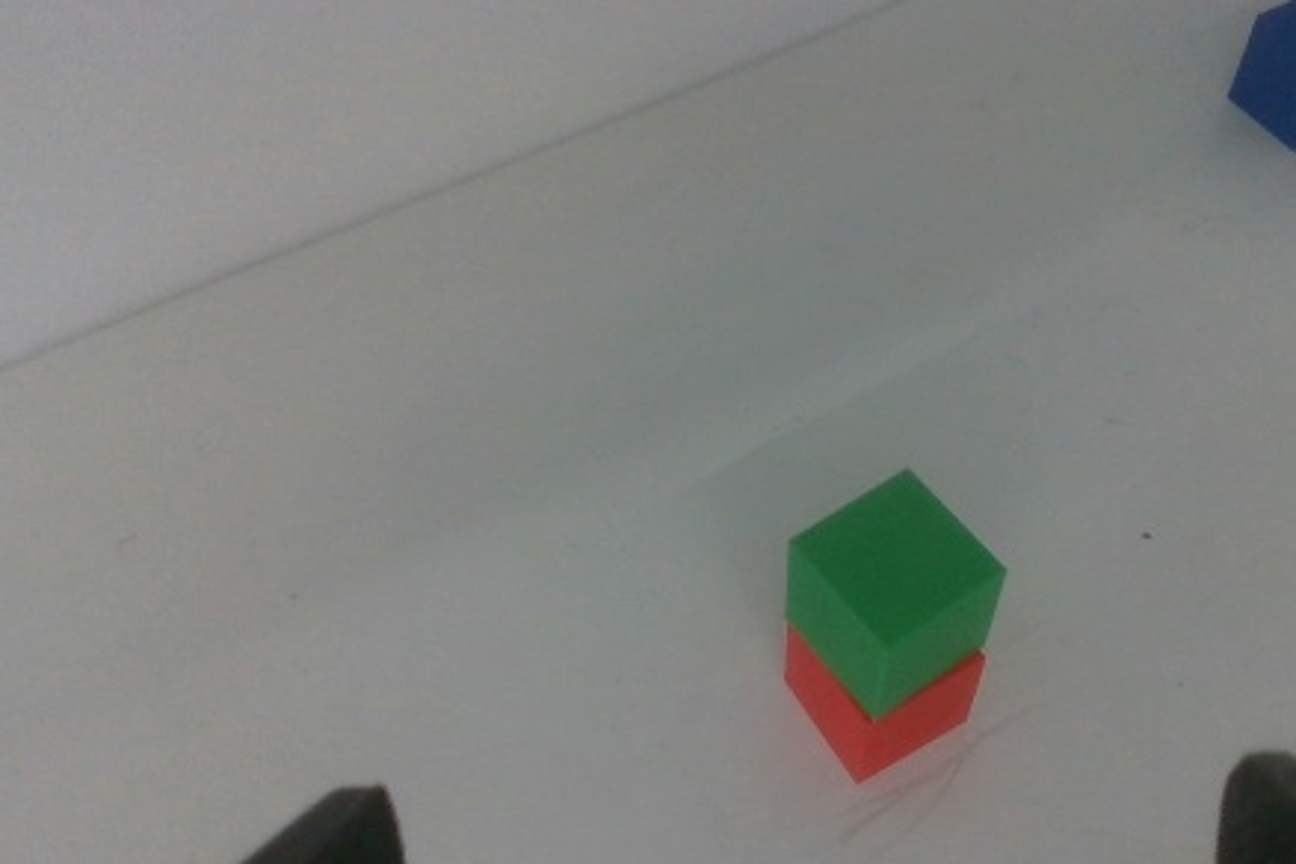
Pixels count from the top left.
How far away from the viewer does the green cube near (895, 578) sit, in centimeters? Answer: It's 41.1 cm away.
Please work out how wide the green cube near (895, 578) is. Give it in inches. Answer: Close to 2.6 in.
